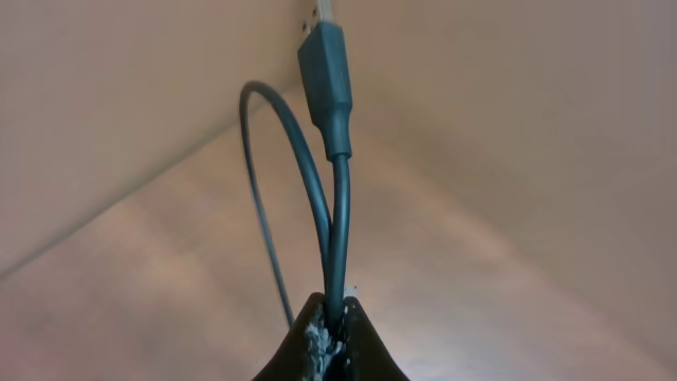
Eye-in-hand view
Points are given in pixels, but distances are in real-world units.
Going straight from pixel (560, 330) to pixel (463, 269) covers 18.1 cm.
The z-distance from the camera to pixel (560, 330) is 56.5 cm.
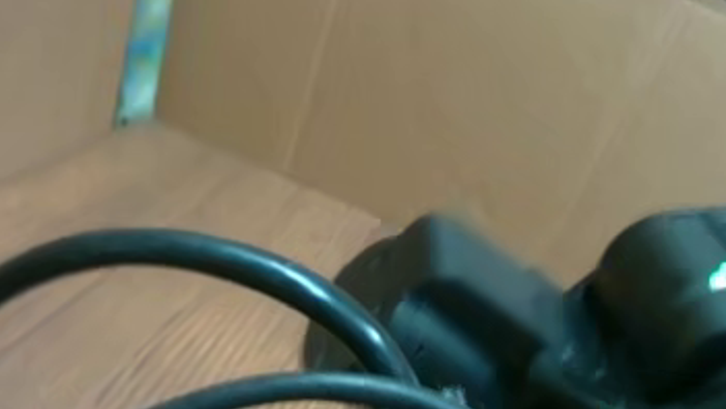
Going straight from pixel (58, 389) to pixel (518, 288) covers 46.9 cm.
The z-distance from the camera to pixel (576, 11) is 78.1 cm.
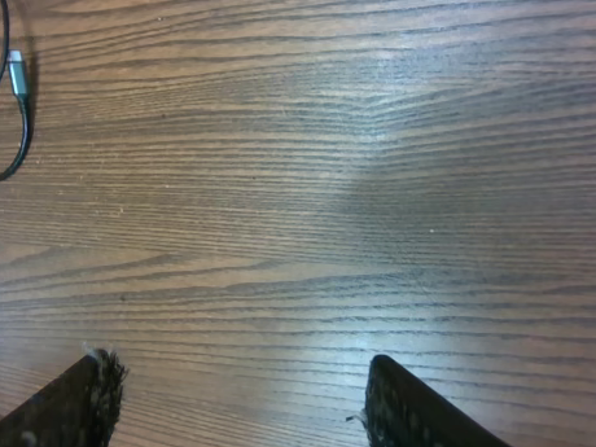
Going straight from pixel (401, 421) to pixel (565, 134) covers 17.4 cm.
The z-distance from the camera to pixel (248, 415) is 29.4 cm.
